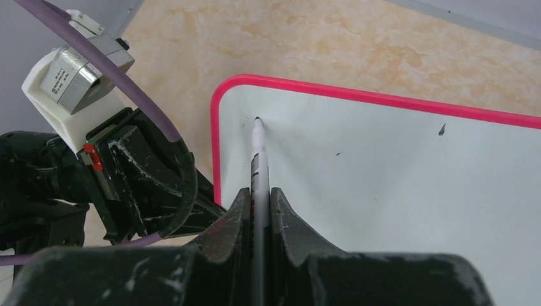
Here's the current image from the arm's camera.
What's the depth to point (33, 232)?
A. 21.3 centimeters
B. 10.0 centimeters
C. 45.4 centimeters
A
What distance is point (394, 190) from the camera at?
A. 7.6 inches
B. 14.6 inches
A
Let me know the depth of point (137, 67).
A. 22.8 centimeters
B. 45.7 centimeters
B
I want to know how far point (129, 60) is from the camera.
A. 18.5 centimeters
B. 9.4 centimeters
A
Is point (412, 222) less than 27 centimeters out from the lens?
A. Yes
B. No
A
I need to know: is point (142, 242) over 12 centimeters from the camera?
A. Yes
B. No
A
